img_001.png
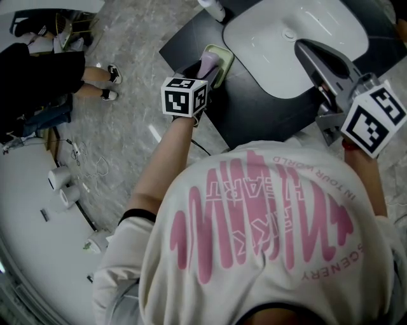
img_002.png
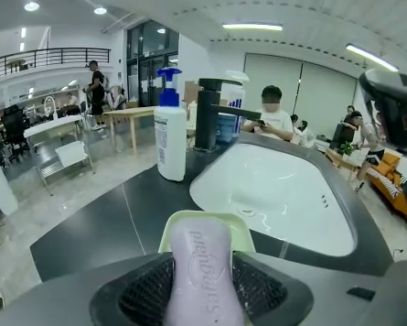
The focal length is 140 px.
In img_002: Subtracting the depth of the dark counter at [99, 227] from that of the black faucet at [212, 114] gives 0.182 m.
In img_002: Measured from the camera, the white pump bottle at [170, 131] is 0.188 m away.
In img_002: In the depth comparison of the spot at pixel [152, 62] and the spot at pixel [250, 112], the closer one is the spot at pixel [250, 112].
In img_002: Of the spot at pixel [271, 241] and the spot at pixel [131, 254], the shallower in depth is the spot at pixel [131, 254].
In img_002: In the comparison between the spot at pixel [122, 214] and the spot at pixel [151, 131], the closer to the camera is the spot at pixel [122, 214].
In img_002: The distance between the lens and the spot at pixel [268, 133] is 1.450 m.
